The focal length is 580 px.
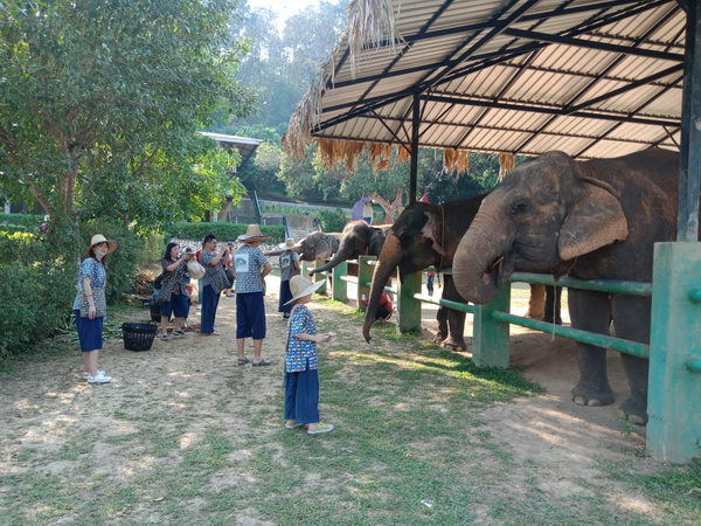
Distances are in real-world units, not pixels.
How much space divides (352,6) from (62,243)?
6.11 metres

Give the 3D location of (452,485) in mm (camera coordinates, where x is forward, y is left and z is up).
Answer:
(3480, -615, -1339)

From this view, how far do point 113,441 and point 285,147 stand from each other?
5.37 metres

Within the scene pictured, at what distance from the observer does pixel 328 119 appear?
31.3ft

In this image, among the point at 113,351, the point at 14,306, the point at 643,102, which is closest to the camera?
the point at 14,306

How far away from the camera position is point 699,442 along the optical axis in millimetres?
3719

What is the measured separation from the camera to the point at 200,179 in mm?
15859

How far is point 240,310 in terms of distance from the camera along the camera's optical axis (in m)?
7.04

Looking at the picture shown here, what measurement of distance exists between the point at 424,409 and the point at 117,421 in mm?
2615

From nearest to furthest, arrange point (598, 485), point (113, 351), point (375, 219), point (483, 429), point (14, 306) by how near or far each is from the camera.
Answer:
point (598, 485), point (483, 429), point (14, 306), point (113, 351), point (375, 219)

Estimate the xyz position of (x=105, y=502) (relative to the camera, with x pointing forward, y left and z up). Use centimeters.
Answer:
(335, 142, -138)

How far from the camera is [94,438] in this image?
4438 millimetres

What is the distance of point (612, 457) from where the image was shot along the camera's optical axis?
151 inches

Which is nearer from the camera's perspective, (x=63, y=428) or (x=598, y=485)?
(x=598, y=485)

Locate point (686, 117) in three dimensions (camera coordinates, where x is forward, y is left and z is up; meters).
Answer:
(4.75, -2.76, 1.19)

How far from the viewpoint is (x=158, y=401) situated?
18.2ft

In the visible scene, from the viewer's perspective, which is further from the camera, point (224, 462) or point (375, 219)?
point (375, 219)

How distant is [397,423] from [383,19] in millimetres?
3498

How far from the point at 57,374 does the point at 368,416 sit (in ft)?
12.8

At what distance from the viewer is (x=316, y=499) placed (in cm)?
333

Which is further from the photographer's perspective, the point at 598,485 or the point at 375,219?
the point at 375,219

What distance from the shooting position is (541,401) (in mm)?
5160

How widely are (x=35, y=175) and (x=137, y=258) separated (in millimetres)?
5547
